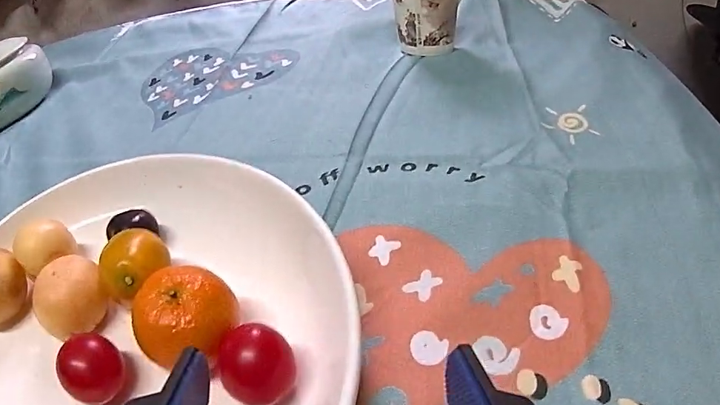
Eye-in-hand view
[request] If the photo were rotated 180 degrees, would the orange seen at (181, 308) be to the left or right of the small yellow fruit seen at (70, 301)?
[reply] left
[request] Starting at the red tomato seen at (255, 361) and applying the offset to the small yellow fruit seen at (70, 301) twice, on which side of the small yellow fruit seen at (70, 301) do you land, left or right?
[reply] left
